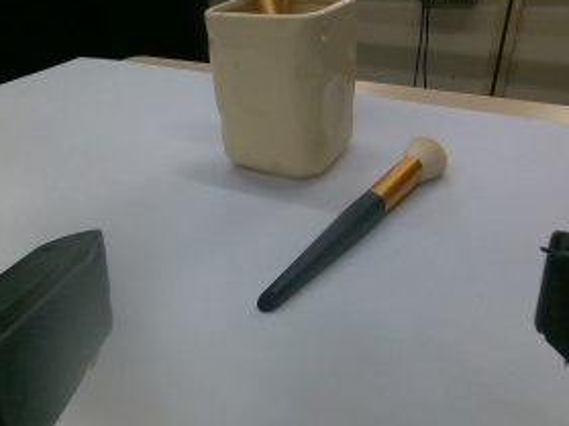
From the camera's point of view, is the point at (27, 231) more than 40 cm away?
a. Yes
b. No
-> b
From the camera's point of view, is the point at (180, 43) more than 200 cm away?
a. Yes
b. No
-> b
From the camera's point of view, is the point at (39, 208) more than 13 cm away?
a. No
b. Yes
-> b
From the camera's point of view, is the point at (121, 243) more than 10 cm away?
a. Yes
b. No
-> a
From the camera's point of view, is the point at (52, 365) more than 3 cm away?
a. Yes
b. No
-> a
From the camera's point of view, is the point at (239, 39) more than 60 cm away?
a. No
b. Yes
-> a
